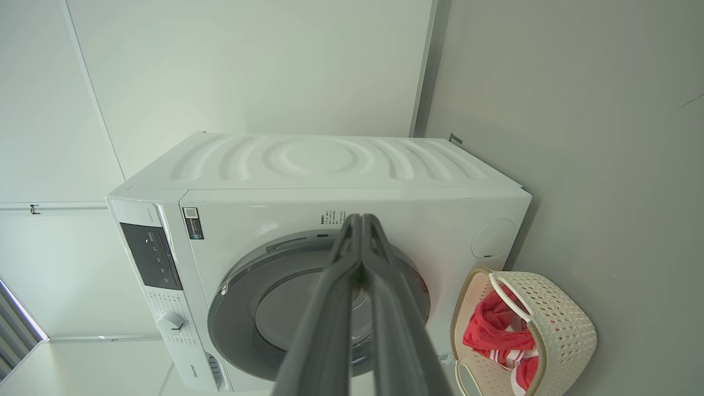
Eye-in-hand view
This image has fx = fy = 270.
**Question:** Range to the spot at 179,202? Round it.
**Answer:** 44cm

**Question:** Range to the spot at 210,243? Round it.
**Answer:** 48cm

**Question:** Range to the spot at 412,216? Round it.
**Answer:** 51cm

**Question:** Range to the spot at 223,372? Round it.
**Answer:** 66cm

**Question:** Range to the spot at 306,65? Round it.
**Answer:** 88cm

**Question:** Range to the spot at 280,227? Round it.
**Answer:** 49cm

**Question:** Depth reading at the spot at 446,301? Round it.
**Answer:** 62cm

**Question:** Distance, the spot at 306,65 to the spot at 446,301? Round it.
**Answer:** 82cm

